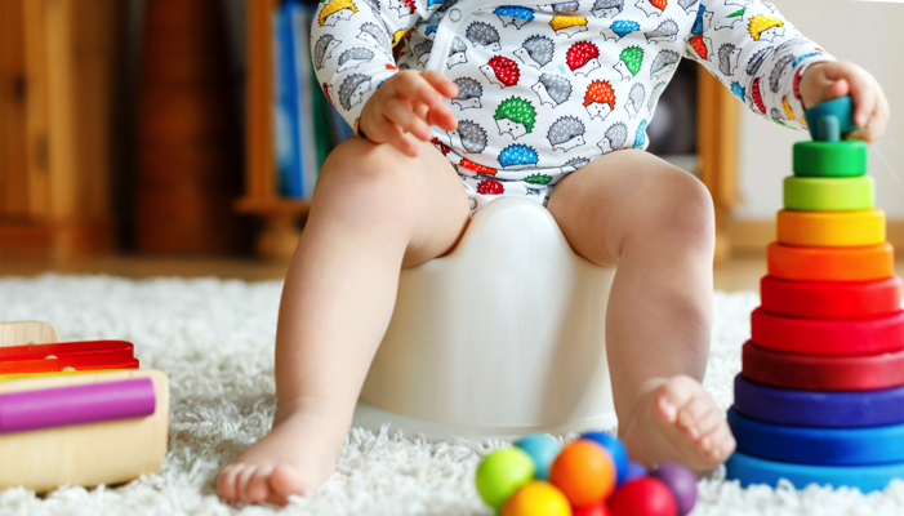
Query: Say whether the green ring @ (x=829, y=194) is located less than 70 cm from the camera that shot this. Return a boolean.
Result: false
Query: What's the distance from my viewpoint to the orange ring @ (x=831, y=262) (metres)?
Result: I'd estimate 0.965 m.
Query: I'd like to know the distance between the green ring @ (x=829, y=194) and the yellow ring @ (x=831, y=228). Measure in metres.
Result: Best guess: 0.024 m.
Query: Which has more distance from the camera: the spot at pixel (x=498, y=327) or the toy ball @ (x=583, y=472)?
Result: I think the spot at pixel (x=498, y=327).
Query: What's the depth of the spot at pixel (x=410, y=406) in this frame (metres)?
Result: Approximately 1.200 m.
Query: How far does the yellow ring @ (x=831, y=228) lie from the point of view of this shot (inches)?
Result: Looks like 38.0 in.
